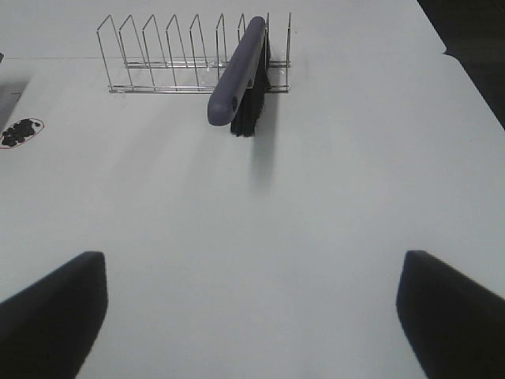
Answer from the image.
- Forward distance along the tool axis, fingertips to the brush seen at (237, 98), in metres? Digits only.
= 0.329
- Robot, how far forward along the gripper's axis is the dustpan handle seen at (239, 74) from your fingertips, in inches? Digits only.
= 14.4
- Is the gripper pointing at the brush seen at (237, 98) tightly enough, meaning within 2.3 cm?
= Yes
